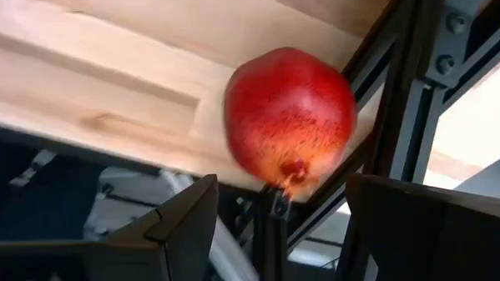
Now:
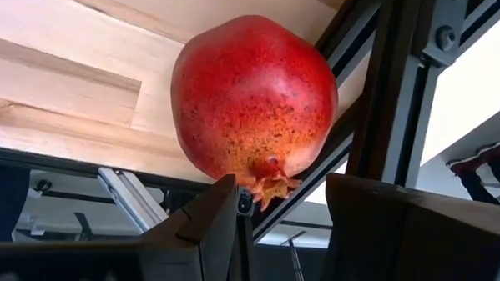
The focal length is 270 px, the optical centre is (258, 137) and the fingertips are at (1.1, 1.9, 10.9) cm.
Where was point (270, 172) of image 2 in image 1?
[297, 171]
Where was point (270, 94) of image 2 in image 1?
[298, 109]
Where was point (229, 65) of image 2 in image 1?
[268, 86]
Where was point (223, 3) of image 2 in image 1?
[268, 37]
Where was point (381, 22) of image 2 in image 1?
[396, 52]
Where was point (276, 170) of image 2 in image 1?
[302, 169]
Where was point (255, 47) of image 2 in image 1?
[289, 73]
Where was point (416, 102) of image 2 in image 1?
[423, 118]
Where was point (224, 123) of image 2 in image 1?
[261, 131]
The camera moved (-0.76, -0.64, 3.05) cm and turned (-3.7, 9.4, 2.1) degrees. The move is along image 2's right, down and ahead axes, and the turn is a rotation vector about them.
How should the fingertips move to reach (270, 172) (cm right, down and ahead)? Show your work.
Match in image 1: (297, 171)
Lens distortion: small, but the parallax is too slight for a reliable depth
Estimated depth ≈ 10.8 cm
Right of the camera = (x - centre x) × depth / focal length = (270 - 258) × 10.8 / 270 = 0.5 cm
Down from the camera = (y - centre y) × depth / focal length = (172 - 137) × 10.8 / 270 = 1.4 cm
Offset = (right, down, depth) - fingertips = (0.5, 1.4, 10.8) - (1.1, 1.9, 10.9) = (-0.6, -0.5, -0.1) cm
Between the fingers? yes
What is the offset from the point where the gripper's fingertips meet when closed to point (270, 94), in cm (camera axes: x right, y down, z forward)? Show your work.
Match in image 1: (298, 109)
Lens distortion: small
Corrected for the turn = (298, 109) rotated by (3.7, -9.4, -2.1) degrees = (252, 91)
Disparity in x = 252 - 270 = -18 px
Pixels from centre = 252 - 258 = -6 px
Depth = (focal length × move right - pixels from centre × move ahead) / disparity = (270 × (-0.76) - (-6) × 3.05) / (-18) = (-205.2 - (-18.3)) / (-18) = -186.9 / (-18) = 10.4 cm
Right of the camera = (x - centre x) × depth / focal length = (270 - 258) × 10.4 / 270 = 0.5 cm
Down from the camera = (y - centre y) × depth / focal length = (94 - 137) × 10.4 / 270 = -1.7 cm
Offset = (right, down, depth) - fingertips = (0.5, -1.7, 10.4) - (1.1, 1.9, 10.9) = (-0.6, -3.6, -0.5) cm
Between the fingers? no
